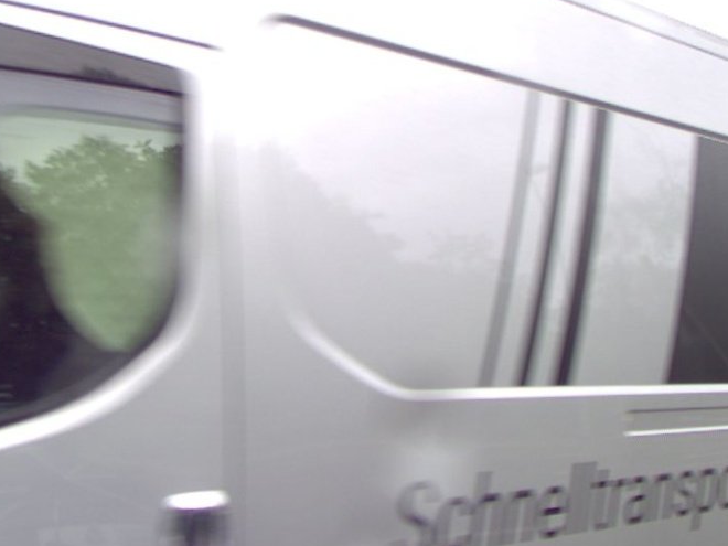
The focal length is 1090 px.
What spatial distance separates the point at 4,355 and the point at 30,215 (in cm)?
28

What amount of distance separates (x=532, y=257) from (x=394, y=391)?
626mm

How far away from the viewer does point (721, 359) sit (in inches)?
138

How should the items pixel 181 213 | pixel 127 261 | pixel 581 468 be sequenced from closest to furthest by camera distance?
pixel 127 261
pixel 181 213
pixel 581 468

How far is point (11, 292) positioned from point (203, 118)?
571 mm

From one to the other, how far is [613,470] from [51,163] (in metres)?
1.80

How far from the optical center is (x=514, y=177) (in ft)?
9.42

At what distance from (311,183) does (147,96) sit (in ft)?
1.40

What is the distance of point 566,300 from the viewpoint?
116 inches

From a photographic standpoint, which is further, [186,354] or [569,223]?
[569,223]

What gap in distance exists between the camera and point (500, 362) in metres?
2.72

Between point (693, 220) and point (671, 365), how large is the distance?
1.46 ft

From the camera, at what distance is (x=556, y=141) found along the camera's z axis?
9.86 feet

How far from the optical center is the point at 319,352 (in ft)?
7.73

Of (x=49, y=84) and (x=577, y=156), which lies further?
(x=577, y=156)

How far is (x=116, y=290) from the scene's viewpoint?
2.04 meters

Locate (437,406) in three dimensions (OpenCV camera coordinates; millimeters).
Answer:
(169, 301, 2556)

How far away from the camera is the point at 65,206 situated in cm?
199

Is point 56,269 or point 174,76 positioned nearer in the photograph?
point 56,269

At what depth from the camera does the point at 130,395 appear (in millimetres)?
1999

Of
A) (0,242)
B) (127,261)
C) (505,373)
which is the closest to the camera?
(0,242)

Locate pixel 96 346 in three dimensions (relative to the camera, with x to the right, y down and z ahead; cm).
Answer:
(-48, 13, 193)

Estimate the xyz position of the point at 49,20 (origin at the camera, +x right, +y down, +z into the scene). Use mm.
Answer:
(-568, -436, 1983)
